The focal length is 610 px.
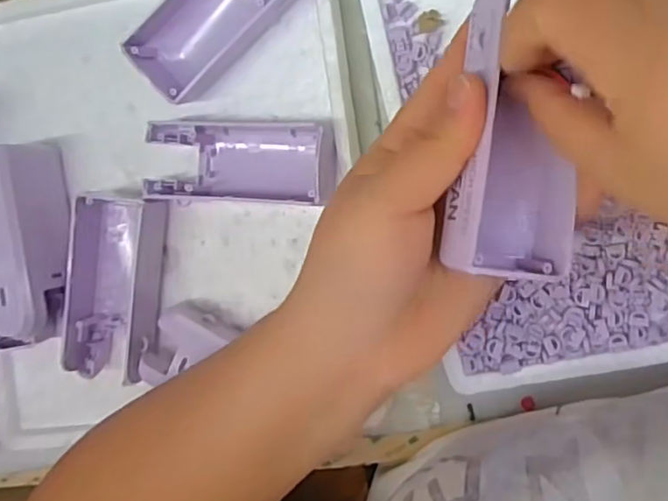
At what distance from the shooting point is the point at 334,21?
335 mm

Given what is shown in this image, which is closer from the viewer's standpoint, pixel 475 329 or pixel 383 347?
pixel 383 347

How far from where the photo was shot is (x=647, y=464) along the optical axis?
0.211 meters

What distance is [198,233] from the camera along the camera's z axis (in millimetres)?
381

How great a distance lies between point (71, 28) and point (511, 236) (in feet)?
0.996

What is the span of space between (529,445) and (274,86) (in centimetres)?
23.3

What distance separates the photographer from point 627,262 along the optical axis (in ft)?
0.965

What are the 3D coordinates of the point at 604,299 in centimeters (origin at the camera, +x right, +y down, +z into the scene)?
(13.8, 2.5, 29.9)

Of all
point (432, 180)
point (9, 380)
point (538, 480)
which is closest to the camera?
point (432, 180)

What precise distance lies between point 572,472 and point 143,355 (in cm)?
24.6

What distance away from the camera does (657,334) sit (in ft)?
0.960

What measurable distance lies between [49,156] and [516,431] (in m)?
0.312

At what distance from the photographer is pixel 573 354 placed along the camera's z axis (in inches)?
12.11

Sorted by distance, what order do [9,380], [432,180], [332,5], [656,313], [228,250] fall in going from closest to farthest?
[432,180] < [656,313] < [332,5] < [228,250] < [9,380]

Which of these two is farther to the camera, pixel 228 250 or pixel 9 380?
pixel 9 380

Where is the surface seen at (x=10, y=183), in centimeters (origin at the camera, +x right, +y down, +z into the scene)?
(-17.4, -4.0, 37.6)

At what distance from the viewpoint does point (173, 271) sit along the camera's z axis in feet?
1.295

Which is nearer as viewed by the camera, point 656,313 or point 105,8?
point 656,313

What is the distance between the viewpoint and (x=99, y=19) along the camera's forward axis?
0.386 meters

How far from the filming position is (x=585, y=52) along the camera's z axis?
0.530 ft

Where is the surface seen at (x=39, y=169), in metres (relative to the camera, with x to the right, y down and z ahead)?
(-0.167, -0.050, 0.394)

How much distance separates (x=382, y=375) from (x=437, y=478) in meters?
0.062

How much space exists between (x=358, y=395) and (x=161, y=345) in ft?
0.639
